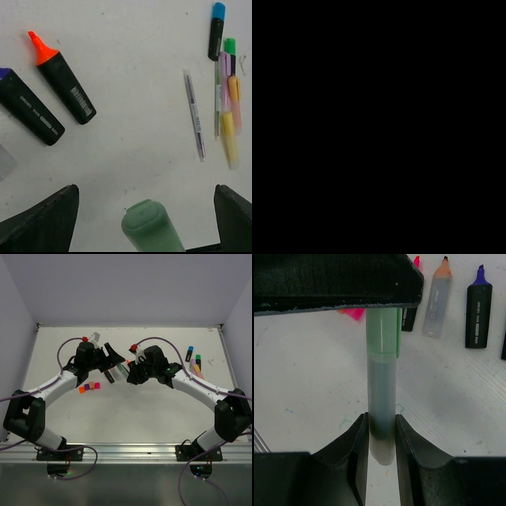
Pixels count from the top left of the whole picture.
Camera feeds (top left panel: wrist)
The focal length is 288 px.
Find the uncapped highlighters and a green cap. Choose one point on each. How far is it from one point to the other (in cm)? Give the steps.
Uncapped highlighters: at (62, 90), depth ≈ 27.8 cm
Green cap: at (147, 229), depth ≈ 14.0 cm
Difference in the image plane ≈ 13.0 cm
Depth difference = 27.8 − 14.0 = 13.8 cm
Total distance = √(difference in the image plane² + depth difference²) = √(13.0² + 13.8²) = 19.0 cm
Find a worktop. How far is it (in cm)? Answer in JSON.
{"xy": [125, 21], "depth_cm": 35.8}
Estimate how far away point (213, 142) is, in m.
0.52
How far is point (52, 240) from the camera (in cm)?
10.9
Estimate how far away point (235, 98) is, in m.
0.54
